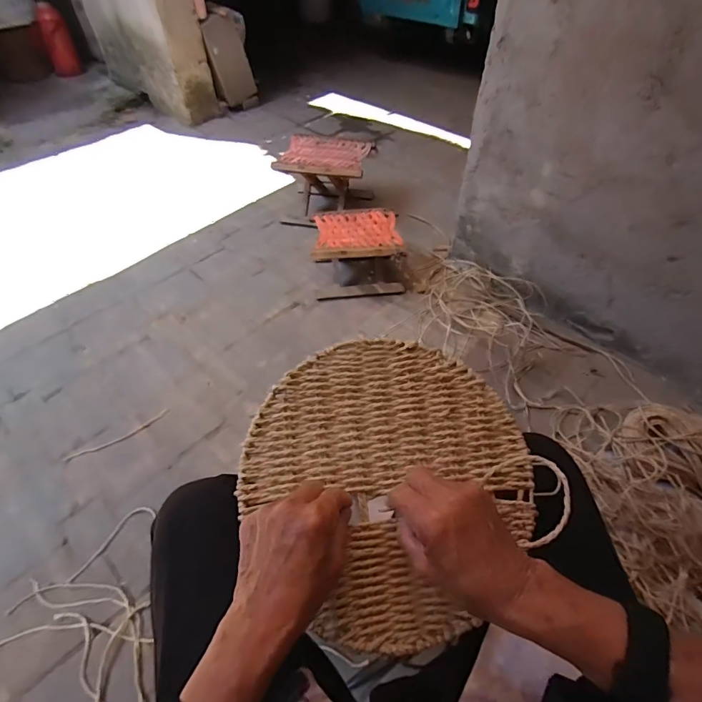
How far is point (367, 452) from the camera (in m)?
0.41
